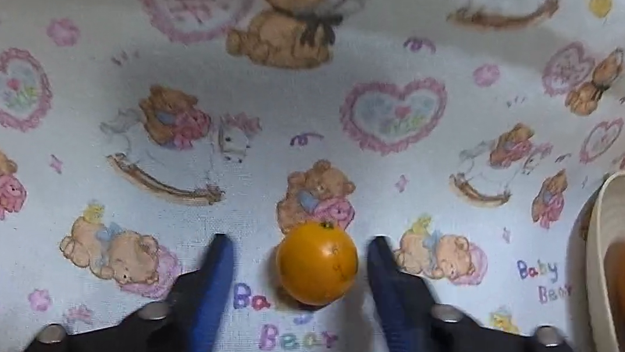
<question>In this image, would the small orange at (x=316, y=260) be right or left of the printed cloth at (x=170, y=21)?</question>
<answer>Right.</answer>
<question>Toward the small orange at (x=316, y=260), does the printed cloth at (x=170, y=21) need to move up or down in the image?</question>
<answer>Down.</answer>
<question>Does the small orange at (x=316, y=260) have a width larger than 0.01 m? Write 1 for yes and 0 for no.</question>
<answer>1</answer>
